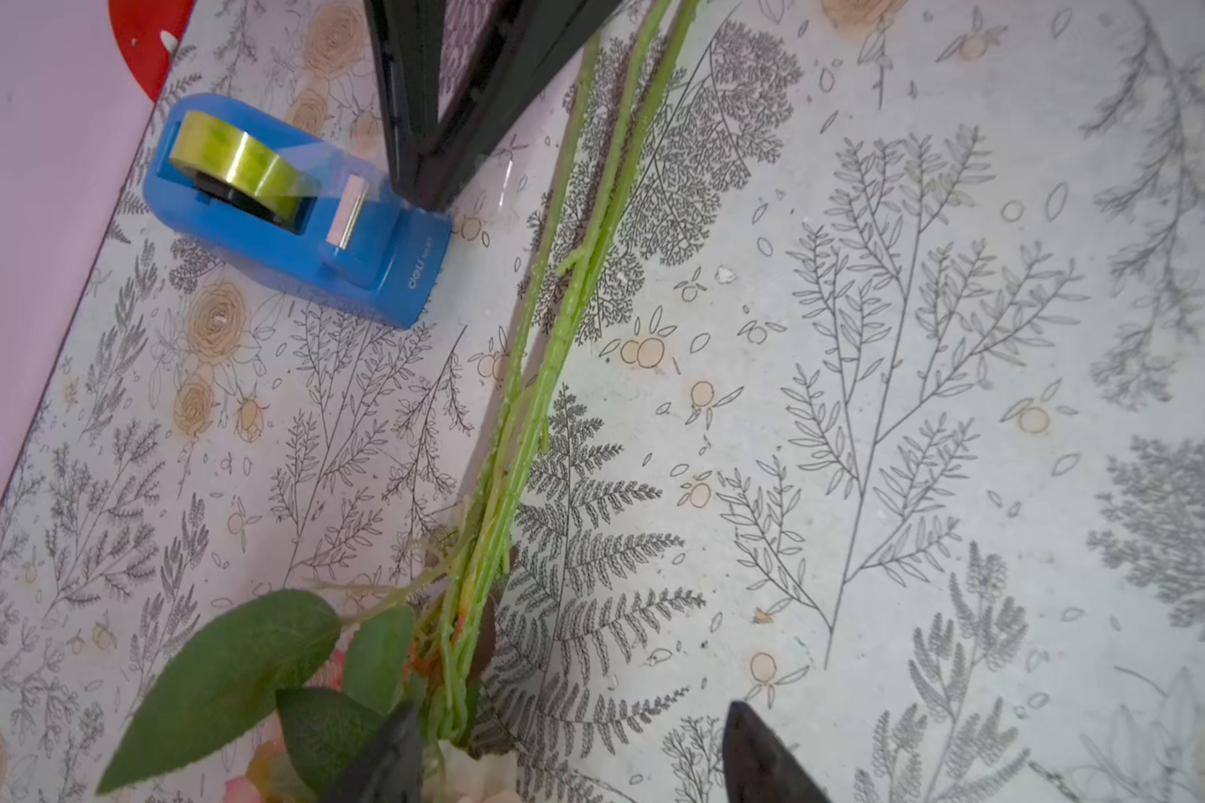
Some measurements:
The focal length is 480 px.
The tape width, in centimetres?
That'd be about 2.5 centimeters.
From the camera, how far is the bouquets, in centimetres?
I'd estimate 17.1 centimeters.
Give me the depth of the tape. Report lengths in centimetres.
Somewhere near 17.5 centimeters.
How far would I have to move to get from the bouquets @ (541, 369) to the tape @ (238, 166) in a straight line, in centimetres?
~13.0 centimeters
